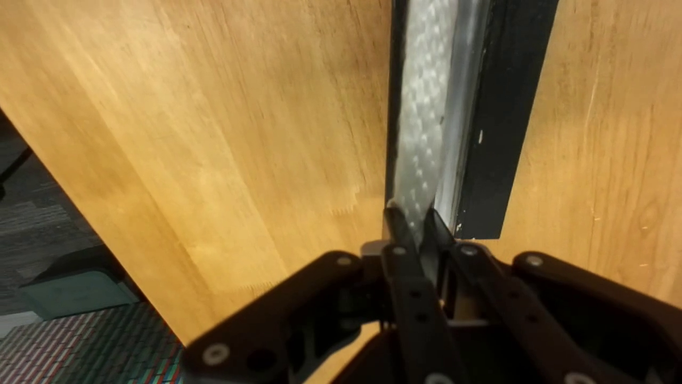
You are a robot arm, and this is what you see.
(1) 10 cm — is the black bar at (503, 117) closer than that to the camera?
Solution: no
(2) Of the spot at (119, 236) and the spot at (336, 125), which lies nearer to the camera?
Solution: the spot at (336, 125)
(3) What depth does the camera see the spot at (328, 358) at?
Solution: 11.2 cm
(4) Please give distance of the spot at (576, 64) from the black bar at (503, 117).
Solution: 8.1 cm
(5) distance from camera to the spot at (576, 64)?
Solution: 22.9 cm
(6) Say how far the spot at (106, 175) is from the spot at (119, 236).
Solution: 6.1 cm
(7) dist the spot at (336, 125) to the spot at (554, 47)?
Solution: 13.6 cm
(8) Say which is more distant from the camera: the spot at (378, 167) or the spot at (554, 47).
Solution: the spot at (378, 167)
